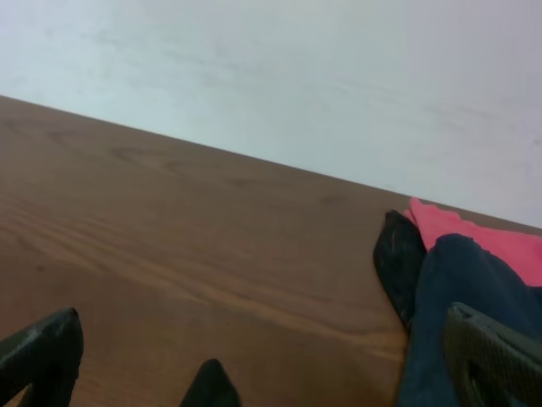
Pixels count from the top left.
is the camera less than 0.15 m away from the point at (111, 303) no
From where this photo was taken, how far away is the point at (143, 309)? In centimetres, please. 31.0
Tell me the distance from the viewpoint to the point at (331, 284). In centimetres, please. 38.4
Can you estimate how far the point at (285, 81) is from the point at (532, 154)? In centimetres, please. 38.4
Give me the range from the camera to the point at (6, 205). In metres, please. 0.396
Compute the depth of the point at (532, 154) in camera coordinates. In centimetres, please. 55.2
